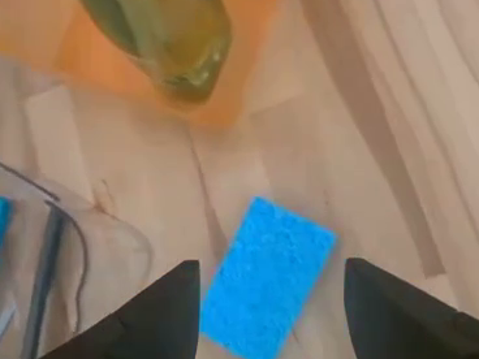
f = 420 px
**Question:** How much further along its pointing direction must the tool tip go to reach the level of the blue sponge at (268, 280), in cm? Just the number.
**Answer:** 15.6

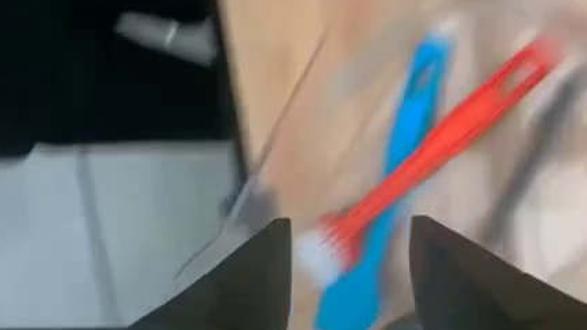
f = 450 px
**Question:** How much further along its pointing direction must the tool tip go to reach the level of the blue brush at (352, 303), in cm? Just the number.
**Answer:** 16.0

